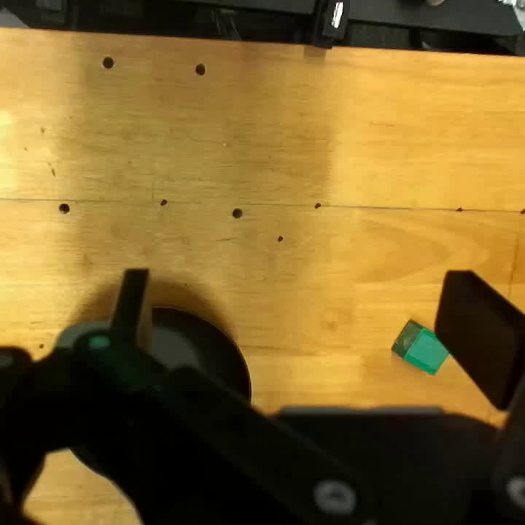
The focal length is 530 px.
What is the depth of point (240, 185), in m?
0.50
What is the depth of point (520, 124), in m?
0.52
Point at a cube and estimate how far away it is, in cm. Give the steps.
Position in the image: (421, 348)
Endpoints: (399, 333), (443, 362)
Span in pixels = sqrt((443 - 399)**2 + (362 - 333)**2) = 53 px
Real span ~ 5.0 cm
Distance = focal length * real span / span in pixels = 530 * 5.0 / 53 = 50.0 cm
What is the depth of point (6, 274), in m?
0.49
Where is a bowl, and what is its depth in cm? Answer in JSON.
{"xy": [213, 350], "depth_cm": 51.2}
